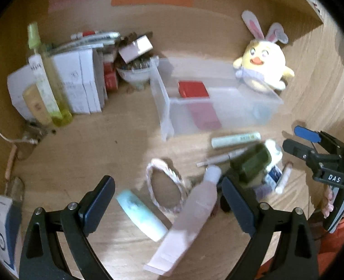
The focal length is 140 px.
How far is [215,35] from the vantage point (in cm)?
32.2

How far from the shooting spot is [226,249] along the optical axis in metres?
0.122

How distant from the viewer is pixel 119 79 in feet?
0.998

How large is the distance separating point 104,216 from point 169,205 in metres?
0.084

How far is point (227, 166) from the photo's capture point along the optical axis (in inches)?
7.91

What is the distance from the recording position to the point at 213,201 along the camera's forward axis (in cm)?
14.3

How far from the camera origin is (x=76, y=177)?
165 mm

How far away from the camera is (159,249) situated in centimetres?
10.5

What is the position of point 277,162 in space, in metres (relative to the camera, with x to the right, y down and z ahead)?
(0.161, 0.034, 0.167)

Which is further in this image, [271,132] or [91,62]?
[271,132]

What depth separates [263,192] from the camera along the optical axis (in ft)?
0.500

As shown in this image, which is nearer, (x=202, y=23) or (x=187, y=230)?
(x=187, y=230)

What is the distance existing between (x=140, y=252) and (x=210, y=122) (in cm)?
21.2

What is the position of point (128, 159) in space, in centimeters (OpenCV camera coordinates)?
(-6.3, 2.8, 19.5)

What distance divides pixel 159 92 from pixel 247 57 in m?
0.346

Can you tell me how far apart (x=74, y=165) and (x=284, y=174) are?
1.148 ft

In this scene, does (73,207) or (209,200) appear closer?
(73,207)
